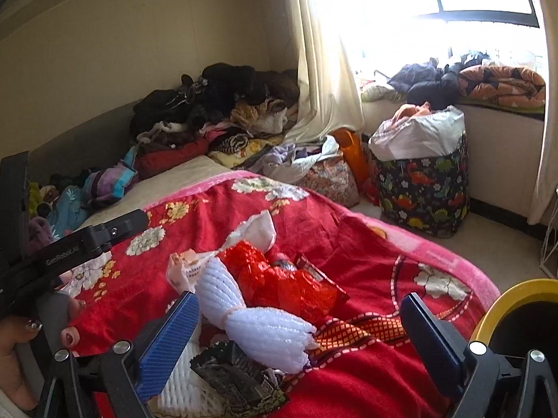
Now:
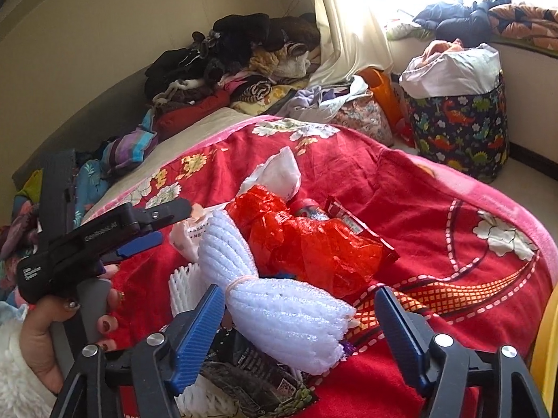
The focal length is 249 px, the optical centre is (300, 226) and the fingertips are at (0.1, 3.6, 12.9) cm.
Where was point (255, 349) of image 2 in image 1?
[246, 355]
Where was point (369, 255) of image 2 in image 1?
[327, 295]
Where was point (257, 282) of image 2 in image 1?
[248, 309]
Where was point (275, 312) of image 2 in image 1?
[263, 326]
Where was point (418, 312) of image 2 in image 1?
[365, 338]
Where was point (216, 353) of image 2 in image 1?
[217, 358]
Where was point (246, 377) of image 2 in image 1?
[239, 376]
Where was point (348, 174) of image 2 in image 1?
[314, 234]
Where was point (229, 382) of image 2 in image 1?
[224, 381]
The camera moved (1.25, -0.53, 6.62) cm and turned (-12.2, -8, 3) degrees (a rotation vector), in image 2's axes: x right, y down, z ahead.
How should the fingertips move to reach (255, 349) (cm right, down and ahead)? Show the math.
In image 1: (246, 355)
Lens distortion: too large to triangulate
Depth by eye ≈ 11.9 cm
Right of the camera ≈ -2.4 cm
Down from the camera ≈ 6.6 cm
From the fingertips = (right, down, depth) - fingertips = (-2.4, 6.6, 11.9) - (0.1, 3.6, 12.9) = (-2.5, 3.0, -1.0) cm
Between the fingers? no
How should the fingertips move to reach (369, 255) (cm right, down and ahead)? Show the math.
In image 1: (327, 295)
Lens distortion: too large to triangulate
Depth by eye ≈ 16.3 cm
Right of the camera ≈ 4.7 cm
Down from the camera ≈ 2.0 cm
From the fingertips = (right, down, depth) - fingertips = (4.7, 2.0, 16.3) - (0.1, 3.6, 12.9) = (4.6, -1.6, 3.4) cm
Between the fingers? no
